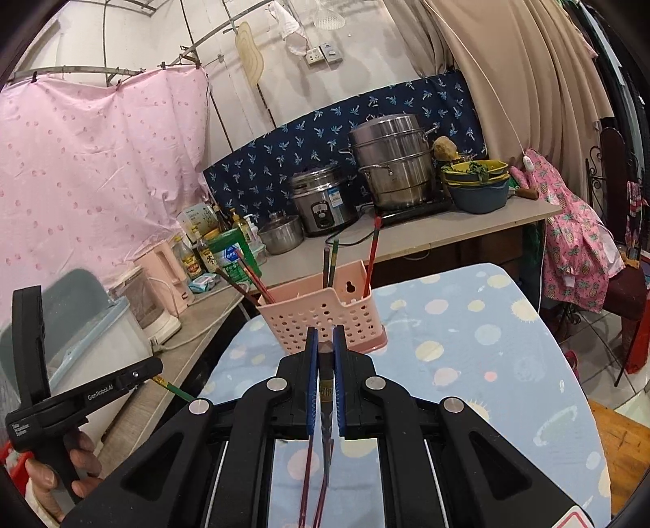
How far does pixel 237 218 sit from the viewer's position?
1156 millimetres

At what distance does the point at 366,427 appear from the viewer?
61 millimetres

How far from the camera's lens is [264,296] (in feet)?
1.432

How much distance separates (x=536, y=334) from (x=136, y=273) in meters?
0.933

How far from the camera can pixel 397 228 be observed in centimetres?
82.0

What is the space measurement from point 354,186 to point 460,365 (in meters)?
1.035

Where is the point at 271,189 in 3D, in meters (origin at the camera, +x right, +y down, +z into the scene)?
(-0.290, -0.437, 1.246)

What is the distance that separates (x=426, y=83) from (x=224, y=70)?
1.098 m

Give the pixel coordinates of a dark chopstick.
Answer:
(326, 382)

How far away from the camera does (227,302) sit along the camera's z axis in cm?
69.0

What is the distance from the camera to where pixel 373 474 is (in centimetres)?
22.5

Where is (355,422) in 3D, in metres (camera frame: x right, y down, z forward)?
(0.008, 0.042, 0.062)

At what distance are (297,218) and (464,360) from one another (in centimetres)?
82.9

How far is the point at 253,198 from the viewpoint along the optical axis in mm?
1286

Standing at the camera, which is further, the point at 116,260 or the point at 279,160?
the point at 279,160

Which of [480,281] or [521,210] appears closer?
[480,281]

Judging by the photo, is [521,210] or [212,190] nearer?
[521,210]

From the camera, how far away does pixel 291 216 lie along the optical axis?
1.007 m
